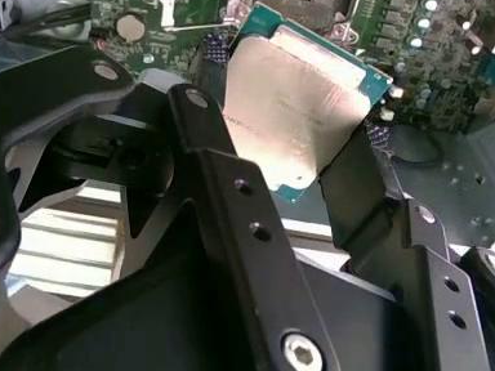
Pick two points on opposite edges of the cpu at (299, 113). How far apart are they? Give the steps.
Actual size ≈ 4.0 cm
Opposite edges: (227, 68), (345, 142)
Size in the image = √((345 − 227)² + (142 − 68)²) = 139 px
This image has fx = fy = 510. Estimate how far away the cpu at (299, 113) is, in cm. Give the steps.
Distance = focal length × actual size ÷ size in the image = 510 × 4.0 ÷ 139 = 14.7 cm
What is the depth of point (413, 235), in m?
0.11
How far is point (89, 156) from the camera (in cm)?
10.3
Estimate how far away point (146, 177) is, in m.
0.11
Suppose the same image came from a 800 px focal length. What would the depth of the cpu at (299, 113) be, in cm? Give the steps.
Distance = focal length × actual size ÷ size in the image = 800 × 4.0 ÷ 139 = 23.0 cm
